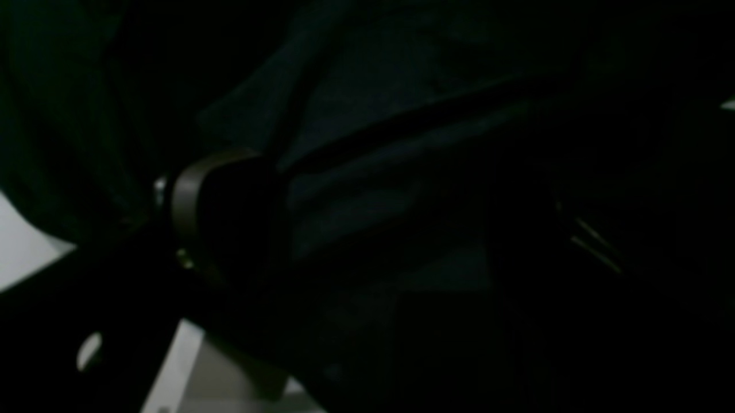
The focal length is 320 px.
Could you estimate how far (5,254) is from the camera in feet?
0.429
